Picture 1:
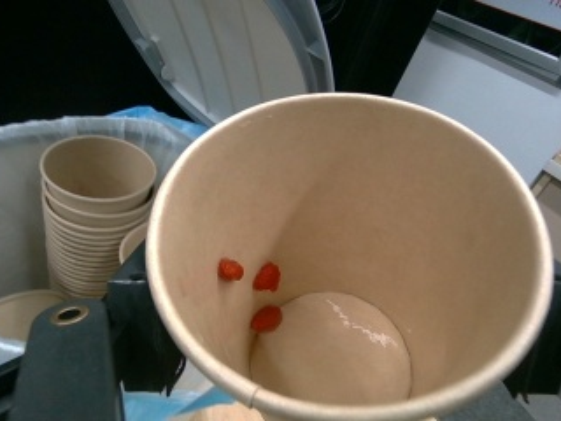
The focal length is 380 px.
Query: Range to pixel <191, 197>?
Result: 8.4 cm
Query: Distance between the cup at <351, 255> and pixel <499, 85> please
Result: 144.3 cm
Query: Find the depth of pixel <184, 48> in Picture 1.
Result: 26.0 cm
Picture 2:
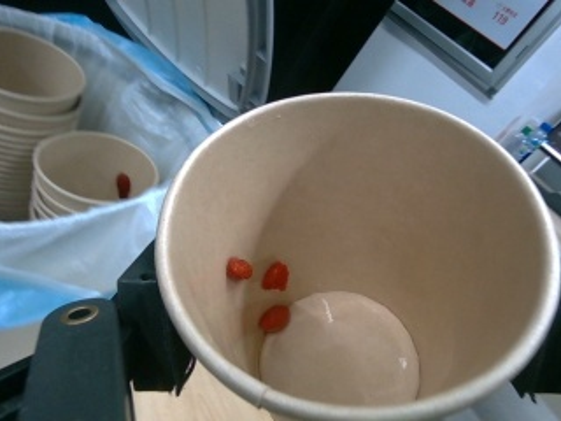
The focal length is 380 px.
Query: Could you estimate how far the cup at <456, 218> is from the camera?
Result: 9.2 cm
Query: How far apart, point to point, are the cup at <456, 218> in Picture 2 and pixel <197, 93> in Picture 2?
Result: 24.8 cm
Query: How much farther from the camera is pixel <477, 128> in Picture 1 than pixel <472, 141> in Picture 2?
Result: 129.2 cm
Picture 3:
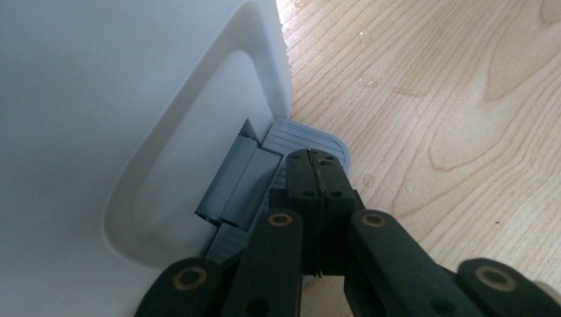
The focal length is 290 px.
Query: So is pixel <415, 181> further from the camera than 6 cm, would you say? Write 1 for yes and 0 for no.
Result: 1
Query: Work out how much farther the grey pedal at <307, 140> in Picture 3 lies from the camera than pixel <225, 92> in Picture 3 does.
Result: 2.0 cm
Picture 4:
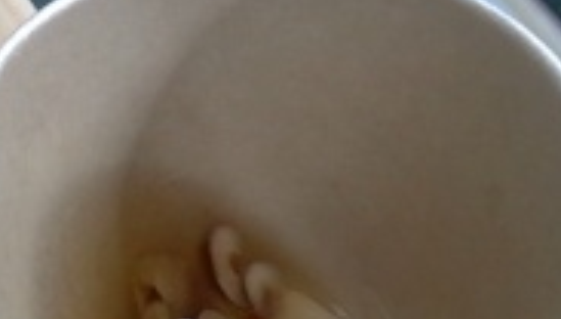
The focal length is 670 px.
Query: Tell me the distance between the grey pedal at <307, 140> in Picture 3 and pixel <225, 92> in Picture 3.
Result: 3.6 cm
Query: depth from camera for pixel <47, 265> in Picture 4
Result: 9.2 cm
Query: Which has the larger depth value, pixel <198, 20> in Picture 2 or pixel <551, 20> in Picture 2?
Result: Pixel <551, 20> in Picture 2
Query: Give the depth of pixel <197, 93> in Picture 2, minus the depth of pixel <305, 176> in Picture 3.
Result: 21.0 cm
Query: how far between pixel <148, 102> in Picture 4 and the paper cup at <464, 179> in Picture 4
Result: 5.0 cm
